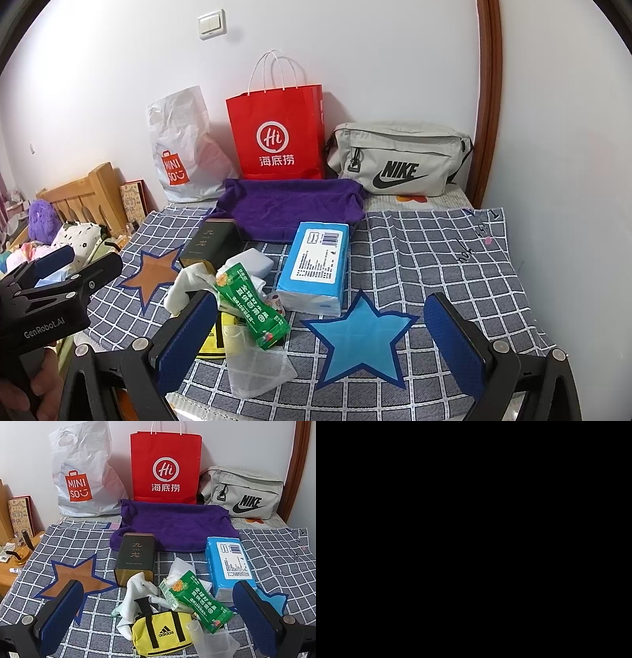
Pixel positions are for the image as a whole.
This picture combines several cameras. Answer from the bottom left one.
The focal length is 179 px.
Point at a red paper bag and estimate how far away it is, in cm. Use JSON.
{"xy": [165, 465], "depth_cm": 55.2}
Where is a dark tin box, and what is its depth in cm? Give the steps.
Location: (135, 555)
Edges: (116, 559), (154, 561)
Apparent size = sqrt((154 - 116)^2 + (561 - 559)^2) = 38 px
Real size ≈ 8.0 cm
Depth = focal length * real size / apparent size = 179 * 8.0 / 38 = 37.7 cm
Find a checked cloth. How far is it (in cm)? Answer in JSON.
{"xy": [92, 622], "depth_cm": 29.3}
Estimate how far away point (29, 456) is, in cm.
60.4
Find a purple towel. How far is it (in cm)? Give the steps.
Location: (176, 526)
Edges: (119, 525), (234, 527)
Apparent size = sqrt((234 - 119)^2 + (527 - 525)^2) = 115 px
Real size ≈ 34.6 cm
Depth = focal length * real size / apparent size = 179 * 34.6 / 115 = 53.9 cm
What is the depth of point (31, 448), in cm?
58.6
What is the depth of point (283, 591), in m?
0.341
